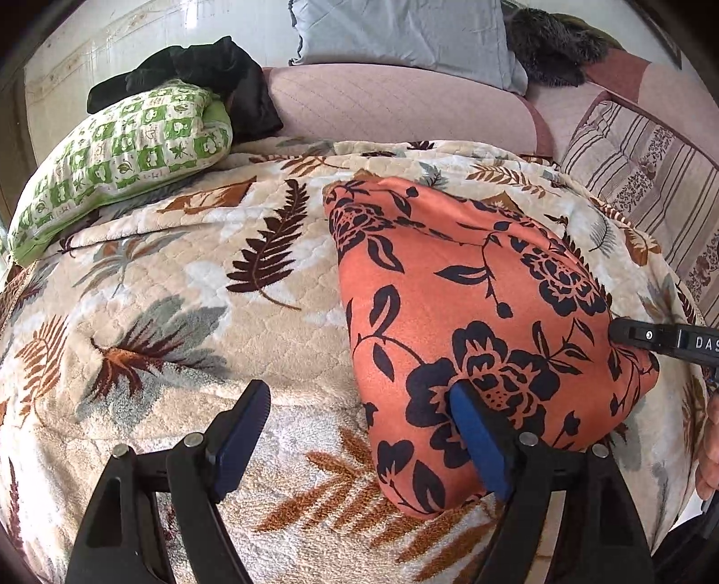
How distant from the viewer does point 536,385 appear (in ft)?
0.364

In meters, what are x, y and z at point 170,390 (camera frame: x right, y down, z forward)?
(-0.131, 0.066, 0.150)

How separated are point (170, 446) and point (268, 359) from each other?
9.3 cm

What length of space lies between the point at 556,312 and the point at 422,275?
0.093m

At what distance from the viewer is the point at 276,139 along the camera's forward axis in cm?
44.1

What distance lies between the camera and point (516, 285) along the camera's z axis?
0.509ft

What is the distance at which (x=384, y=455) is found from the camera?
107 mm

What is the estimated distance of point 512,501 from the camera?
4.4 centimetres

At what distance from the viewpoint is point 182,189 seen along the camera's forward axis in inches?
14.46

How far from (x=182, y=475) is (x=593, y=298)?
9.75 inches

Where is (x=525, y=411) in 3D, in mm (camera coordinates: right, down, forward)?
(78, 54, 103)

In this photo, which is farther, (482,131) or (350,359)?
(482,131)

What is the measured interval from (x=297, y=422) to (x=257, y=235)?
209 mm

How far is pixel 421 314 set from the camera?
0.442 feet

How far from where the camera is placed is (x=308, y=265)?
0.250 meters

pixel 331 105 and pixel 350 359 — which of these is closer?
pixel 350 359

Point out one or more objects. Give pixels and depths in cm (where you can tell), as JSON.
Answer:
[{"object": "orange flowered garment", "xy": [472, 315], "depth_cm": 13.6}, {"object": "green checked pillow", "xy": [128, 148]}, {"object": "leaf-print blanket", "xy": [187, 324], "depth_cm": 19.4}]

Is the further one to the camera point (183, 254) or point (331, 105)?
point (331, 105)
